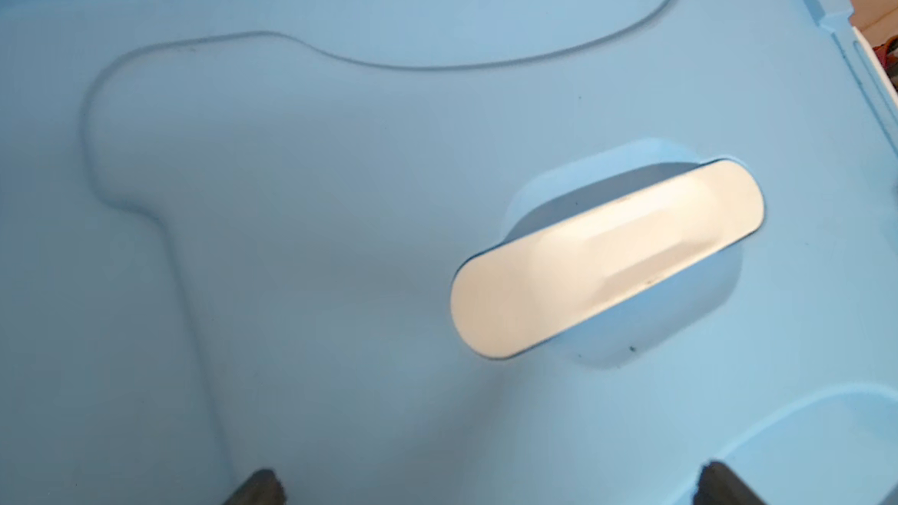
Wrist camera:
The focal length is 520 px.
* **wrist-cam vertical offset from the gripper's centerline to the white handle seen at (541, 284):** up by 0.010 metres
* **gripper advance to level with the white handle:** 0.049 metres
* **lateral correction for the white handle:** right
